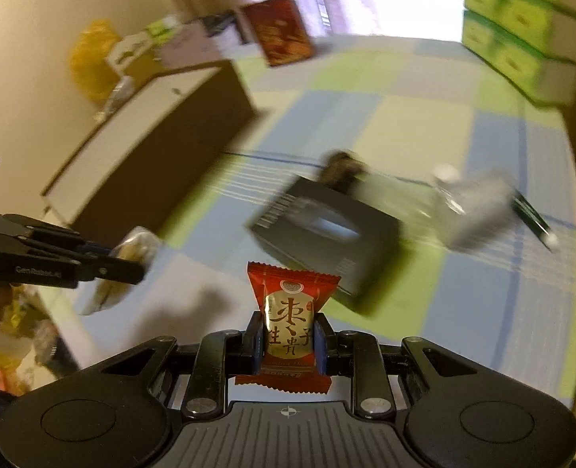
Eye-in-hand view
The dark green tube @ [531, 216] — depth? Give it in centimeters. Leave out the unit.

22.9

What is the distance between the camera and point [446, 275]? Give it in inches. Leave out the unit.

9.7

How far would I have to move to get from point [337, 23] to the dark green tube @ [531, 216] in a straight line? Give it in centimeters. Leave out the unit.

152.6

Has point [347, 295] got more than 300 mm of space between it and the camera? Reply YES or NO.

NO

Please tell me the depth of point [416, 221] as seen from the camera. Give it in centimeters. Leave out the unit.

28.7

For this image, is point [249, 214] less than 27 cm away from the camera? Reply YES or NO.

NO

